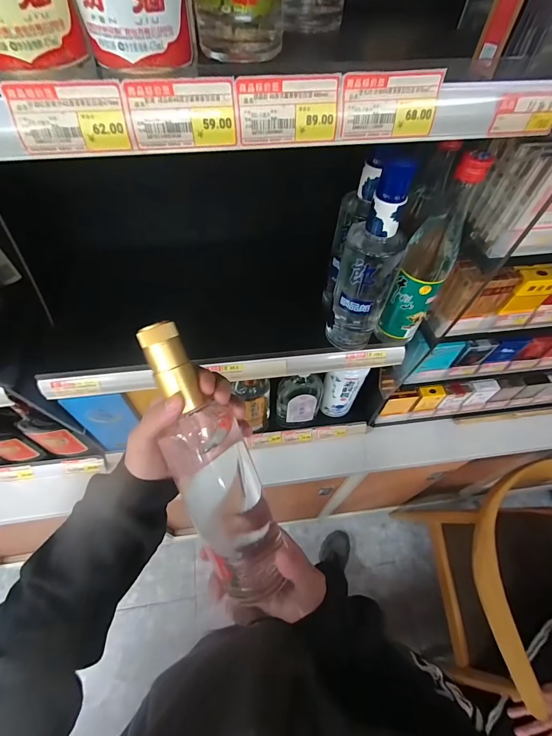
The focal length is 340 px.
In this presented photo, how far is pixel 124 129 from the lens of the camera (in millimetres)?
227

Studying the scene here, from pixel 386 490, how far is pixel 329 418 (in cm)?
47.8

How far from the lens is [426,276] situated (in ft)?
1.367

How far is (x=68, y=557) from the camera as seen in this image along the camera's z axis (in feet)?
1.023

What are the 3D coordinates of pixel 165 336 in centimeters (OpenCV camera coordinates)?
(-9.3, -2.7, 28.5)

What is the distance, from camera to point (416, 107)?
0.242 meters

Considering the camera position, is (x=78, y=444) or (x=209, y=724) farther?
(x=78, y=444)

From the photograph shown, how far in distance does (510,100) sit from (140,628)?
63.83 inches

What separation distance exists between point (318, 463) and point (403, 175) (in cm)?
59.6

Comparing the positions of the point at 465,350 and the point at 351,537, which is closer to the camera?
the point at 465,350

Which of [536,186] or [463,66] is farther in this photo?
[536,186]

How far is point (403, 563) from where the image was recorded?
1.324m

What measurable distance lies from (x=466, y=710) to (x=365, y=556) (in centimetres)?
112.7

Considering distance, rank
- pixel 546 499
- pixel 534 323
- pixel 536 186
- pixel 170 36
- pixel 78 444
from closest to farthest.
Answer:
1. pixel 170 36
2. pixel 536 186
3. pixel 534 323
4. pixel 78 444
5. pixel 546 499

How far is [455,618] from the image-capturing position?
0.914 m

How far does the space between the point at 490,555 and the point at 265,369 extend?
0.688 m

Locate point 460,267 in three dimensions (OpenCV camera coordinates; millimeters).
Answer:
(248, -135, 454)

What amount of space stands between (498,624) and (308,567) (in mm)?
638

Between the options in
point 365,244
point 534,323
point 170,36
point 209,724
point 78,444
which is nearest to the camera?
point 170,36

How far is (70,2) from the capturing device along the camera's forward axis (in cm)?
20.6

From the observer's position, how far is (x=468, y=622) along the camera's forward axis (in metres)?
0.882

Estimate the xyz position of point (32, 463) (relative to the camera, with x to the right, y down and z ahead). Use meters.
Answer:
(-0.503, 0.197, 0.695)

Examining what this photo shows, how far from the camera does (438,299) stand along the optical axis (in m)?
0.504
